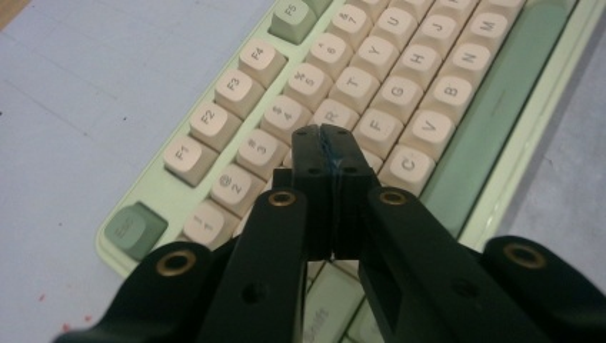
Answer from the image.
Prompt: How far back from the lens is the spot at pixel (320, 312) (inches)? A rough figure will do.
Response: 4 in or so.

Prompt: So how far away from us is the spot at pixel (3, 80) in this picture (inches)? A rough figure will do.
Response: Somewhere near 9 in.

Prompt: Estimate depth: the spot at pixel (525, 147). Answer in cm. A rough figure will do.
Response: About 12 cm from the camera.

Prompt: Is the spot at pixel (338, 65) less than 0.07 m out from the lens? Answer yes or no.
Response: No.

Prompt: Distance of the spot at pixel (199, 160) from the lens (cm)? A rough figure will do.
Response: Somewhere near 13 cm.

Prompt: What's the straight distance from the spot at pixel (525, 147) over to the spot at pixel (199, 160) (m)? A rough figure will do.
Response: About 0.13 m.

